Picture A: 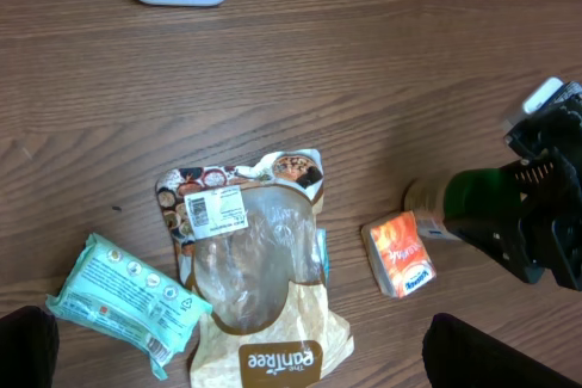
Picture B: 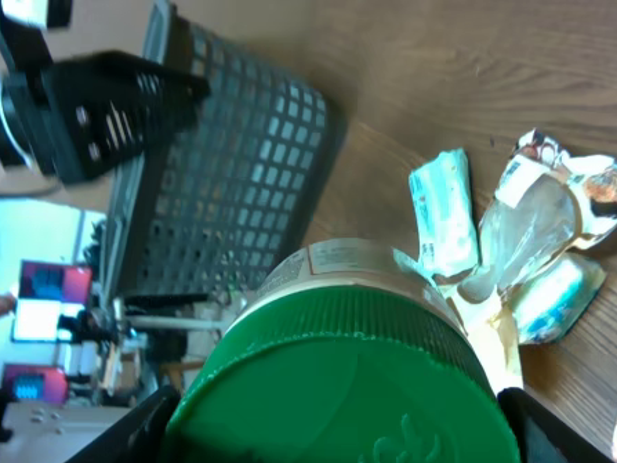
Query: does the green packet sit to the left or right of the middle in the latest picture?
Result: Right
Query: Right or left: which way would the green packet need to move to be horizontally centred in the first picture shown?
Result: Right
